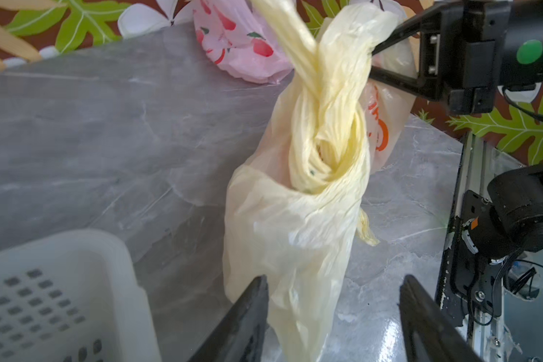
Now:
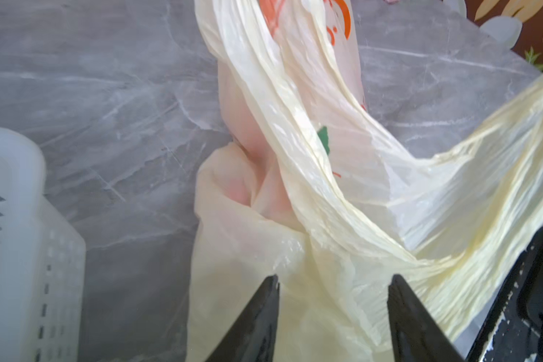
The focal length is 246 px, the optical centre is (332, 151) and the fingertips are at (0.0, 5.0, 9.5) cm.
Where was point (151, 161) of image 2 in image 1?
[158, 242]
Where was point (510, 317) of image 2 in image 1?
[448, 294]
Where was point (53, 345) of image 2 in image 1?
out of view
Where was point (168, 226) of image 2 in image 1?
[185, 294]
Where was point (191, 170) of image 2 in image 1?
[196, 242]
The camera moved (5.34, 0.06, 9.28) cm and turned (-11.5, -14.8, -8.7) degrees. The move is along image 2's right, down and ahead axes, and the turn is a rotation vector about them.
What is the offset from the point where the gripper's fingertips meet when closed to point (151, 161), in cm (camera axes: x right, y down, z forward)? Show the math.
Match in image 1: (158, 242)
Lens distortion: small
With the camera's turn undone = (158, 242) rotated by (11.5, 14.8, 8.7) degrees = (239, 163)
Disparity in x = 239 - 151 = 88 px
Pixels from centre = 239 - 332 = -93 px
Depth = (focal length · move right - pixels from centre · move ahead) / disparity = (246 · 5.34 - (-93) · 9.28) / 88 = (1313.64 - (-863.04)) / 88 = 2176.68 / 88 = 24.7 cm
Right of the camera = (x - centre x) · depth / focal length = (151 - 332) · 24.7 / 246 = -18.2 cm
Down from the camera = (y - centre y) · depth / focal length = (161 - 151) · 24.7 / 246 = 1.0 cm
Offset = (right, down, depth) - fingertips = (-18.2, 1.0, 24.7) - (0.0, 5.0, 9.5) = (-18.2, -4.0, 15.2) cm
Between the fingers? no
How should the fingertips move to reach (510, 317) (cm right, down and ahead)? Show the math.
Match in image 1: (448, 294)
Lens distortion: small
With the camera's turn undone = (448, 294) rotated by (11.5, 14.8, 8.7) degrees = (498, 271)
Disparity in y = 271 - 317 = -46 px
Pixels from centre = 271 - 151 = 120 px
Depth = (focal length · move down - pixels from centre · move ahead) / disparity = (246 · 0.06 - 120 · 9.28) / (-46) = (14.76 - 1113.6) / (-46) = -1098.84 / (-46) = 23.9 cm
Right of the camera ≈ 17.4 cm
Down from the camera ≈ 15.1 cm
Offset = (right, down, depth) - fingertips = (17.4, 15.1, 23.9) - (0.0, 5.0, 9.5) = (17.4, 10.1, 14.4) cm
Between the fingers? no
